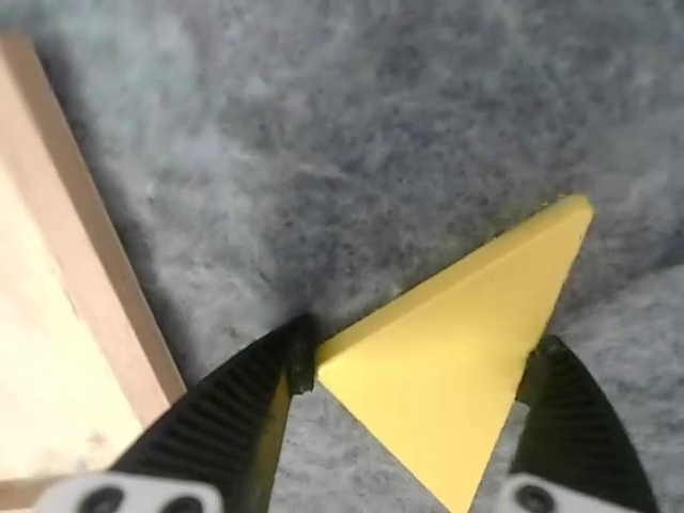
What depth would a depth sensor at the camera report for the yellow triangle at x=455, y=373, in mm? From the viewpoint of this photo, the yellow triangle at x=455, y=373 is 114 millimeters away.
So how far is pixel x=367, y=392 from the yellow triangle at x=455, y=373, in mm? The estimated distance from the yellow triangle at x=455, y=373 to pixel x=367, y=392 is 22 millimeters.
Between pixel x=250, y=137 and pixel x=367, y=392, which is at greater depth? Of pixel x=250, y=137 and pixel x=367, y=392, the more distant from the viewpoint is pixel x=367, y=392.
